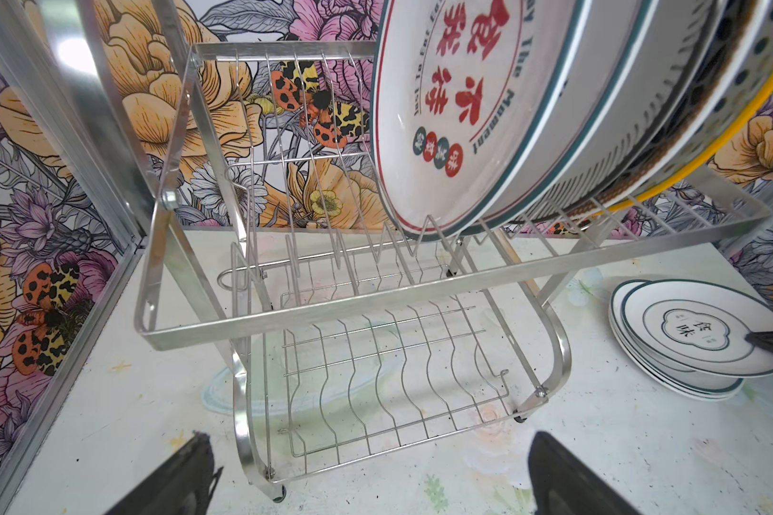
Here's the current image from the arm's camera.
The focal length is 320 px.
> For the rack @ <555, 341> to come late in a sideways sweep across the picture, which side should the sweep start on, right or left?
a: left
b: right
a
> Rotating the image by a half turn, which half holds the rack @ <555, 341>, left or right?
a: left
b: right
a
